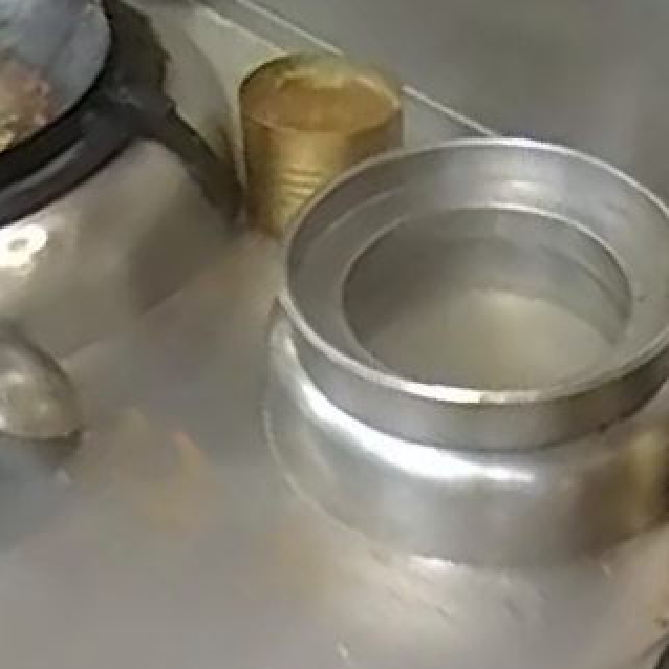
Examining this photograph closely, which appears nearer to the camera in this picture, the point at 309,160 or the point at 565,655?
the point at 565,655

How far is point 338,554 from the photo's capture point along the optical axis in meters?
0.992

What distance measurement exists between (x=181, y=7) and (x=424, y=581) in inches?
40.34

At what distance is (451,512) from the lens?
1012 mm

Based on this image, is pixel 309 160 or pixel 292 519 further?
pixel 309 160

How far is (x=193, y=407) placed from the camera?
115.9 centimetres

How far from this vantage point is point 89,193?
3.867ft

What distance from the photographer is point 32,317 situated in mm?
1202

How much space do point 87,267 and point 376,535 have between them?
14.06 inches

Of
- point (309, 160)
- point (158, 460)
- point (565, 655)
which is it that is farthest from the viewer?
point (309, 160)

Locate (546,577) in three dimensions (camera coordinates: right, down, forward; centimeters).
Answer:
(16.3, 18.7, 101.8)

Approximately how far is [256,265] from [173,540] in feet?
0.896

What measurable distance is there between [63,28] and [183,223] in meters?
0.248

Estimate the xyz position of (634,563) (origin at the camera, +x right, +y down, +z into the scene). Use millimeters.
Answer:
(224, 171, 983)

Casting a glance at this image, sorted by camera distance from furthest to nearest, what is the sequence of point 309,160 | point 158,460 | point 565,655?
point 309,160 > point 158,460 > point 565,655

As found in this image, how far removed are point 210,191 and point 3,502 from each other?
0.353 metres

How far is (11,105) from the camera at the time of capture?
137.2cm

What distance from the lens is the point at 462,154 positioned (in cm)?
111.9

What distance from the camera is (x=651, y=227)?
1051 mm

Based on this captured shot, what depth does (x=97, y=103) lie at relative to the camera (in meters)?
1.219

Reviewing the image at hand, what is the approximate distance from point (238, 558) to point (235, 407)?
0.580 ft

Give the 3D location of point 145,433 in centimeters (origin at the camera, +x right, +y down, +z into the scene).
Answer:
(-15.4, 8.2, 113.0)

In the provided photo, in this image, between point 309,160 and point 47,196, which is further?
point 309,160
